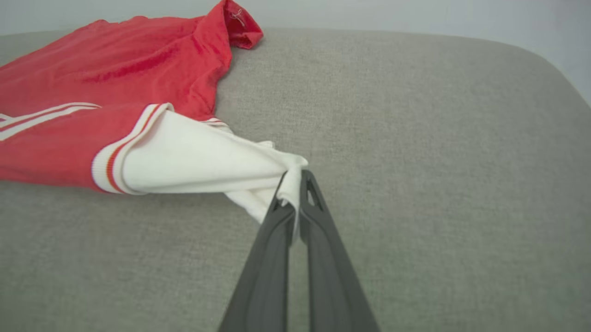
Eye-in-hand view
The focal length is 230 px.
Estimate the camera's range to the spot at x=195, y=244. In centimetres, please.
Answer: 15.1 centimetres.
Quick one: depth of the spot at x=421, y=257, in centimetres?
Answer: 14.4 centimetres.
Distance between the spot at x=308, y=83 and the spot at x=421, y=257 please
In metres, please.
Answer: 0.184 metres.
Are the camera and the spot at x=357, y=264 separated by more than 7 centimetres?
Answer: Yes.
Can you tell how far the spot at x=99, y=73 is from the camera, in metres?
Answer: 0.230 metres.
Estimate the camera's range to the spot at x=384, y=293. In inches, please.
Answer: 5.3 inches.
